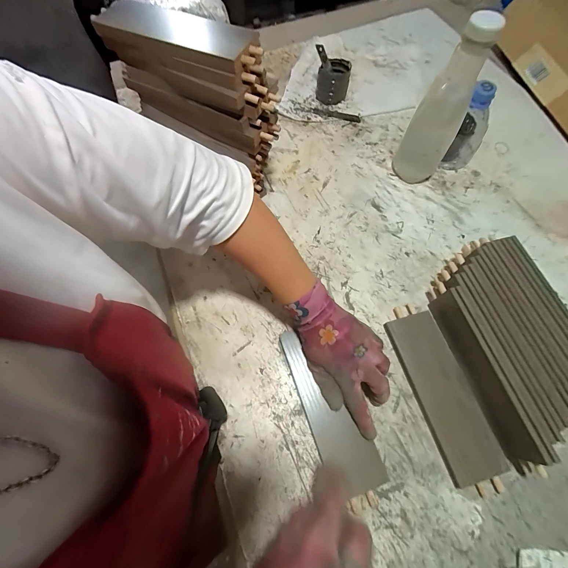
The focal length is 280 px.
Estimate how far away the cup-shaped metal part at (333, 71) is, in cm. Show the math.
Opposite edges: (323, 44), (323, 103)
Physical size ~ 12.2 cm
Size in the image = 103 - 44 = 59 px
Depth = focal length * physical size / size in the image = 280 * 12.2 / 59 = 57.9 cm
